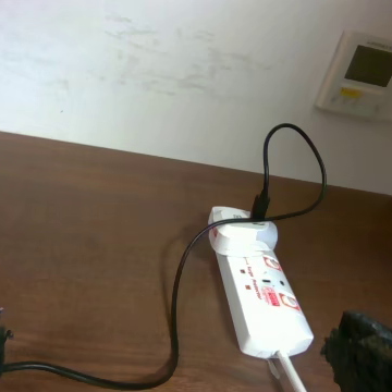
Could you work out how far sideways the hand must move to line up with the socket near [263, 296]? Right 9 cm
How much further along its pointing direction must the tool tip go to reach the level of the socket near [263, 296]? 19 cm
